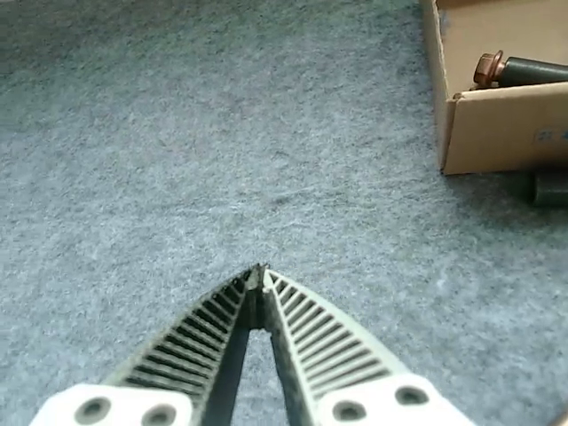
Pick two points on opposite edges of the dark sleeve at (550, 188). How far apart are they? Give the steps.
True span: about 1.5 cm
Edges: (550, 170), (550, 205)
Apparent span = 205 - 170 = 35 px
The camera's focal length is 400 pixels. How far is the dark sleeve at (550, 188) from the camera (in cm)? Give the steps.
Depth = focal length * true span / apparent span = 400 * 1.5 / 35 = 17.1 cm
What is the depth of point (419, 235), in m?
0.188
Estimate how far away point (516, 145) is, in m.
0.176
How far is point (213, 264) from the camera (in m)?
0.210
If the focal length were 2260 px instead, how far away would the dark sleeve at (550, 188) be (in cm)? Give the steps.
Depth = focal length * true span / apparent span = 2260 * 1.5 / 35 = 96.9 cm
